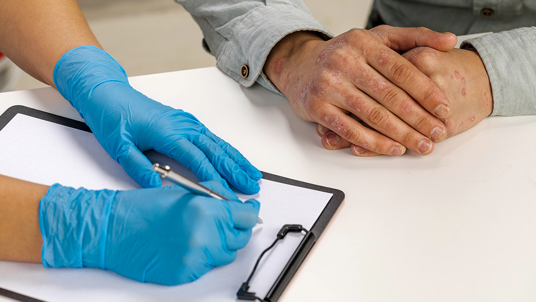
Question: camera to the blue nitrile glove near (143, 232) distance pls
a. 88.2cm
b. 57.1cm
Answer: b

